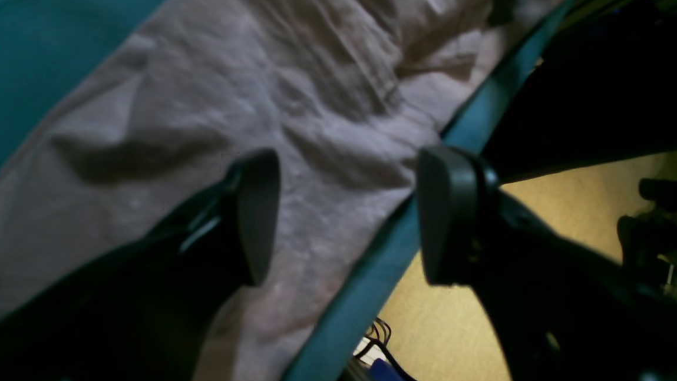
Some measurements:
farther item, the spot at pixel x=378, y=273 vs the spot at pixel x=447, y=211: spot at pixel x=378, y=273
the spot at pixel x=76, y=186 distance to camera (millimeters): 145
the spot at pixel x=76, y=186 distance from the spot at pixel x=137, y=9 (millimeters): 94
distance from the spot at pixel x=567, y=197 to the spot at pixel x=251, y=321 (millimeters): 1693
the spot at pixel x=251, y=321 depth (from camera) (millimeters): 165
the spot at pixel x=567, y=197 observed depth (millimeters): 1434
spatial distance the spot at pixel x=447, y=211 to the spot at pixel x=274, y=343 (millimeters): 129
the spot at pixel x=274, y=343 depth (from camera) (millimeters): 167
